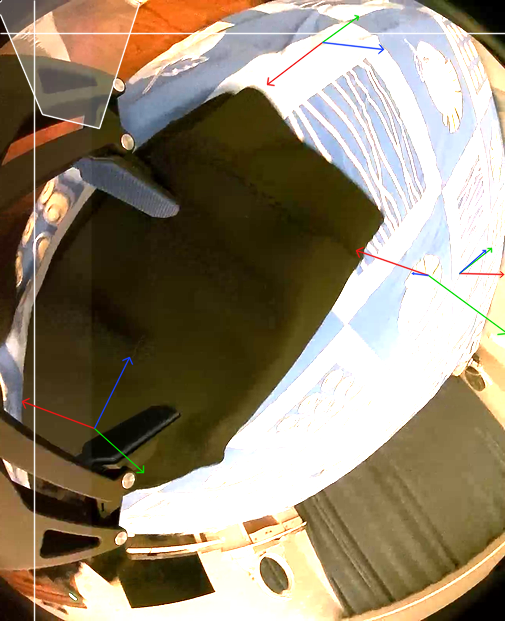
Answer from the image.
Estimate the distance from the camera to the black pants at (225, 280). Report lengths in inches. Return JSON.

{"answer_in": 5.8}

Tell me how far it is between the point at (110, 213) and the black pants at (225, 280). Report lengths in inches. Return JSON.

{"answer_in": 3.1}

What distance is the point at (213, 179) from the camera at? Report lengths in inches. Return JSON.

{"answer_in": 4.4}

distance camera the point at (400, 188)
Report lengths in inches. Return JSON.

{"answer_in": 6.6}

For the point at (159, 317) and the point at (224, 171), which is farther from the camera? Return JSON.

{"answer": "point at (159, 317)"}

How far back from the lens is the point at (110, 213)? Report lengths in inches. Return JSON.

{"answer_in": 4.0}

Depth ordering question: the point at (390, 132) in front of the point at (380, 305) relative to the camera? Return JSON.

{"answer": true}

